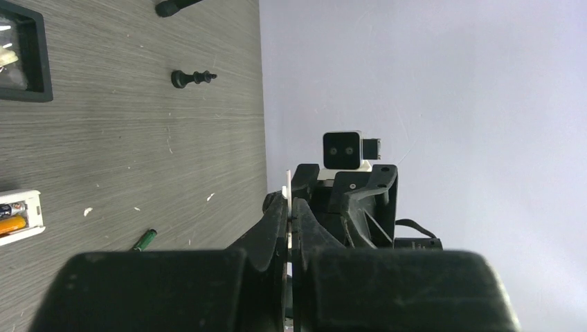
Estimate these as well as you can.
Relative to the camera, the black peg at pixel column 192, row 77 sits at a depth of forty-two centimetres.
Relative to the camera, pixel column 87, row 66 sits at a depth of thirty centimetres.
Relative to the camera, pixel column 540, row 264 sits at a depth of seventy centimetres.
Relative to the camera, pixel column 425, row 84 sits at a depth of sixty-nine centimetres.
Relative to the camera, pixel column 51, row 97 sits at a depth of twenty-four centimetres.
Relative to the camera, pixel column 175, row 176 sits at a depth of forty-three centimetres.
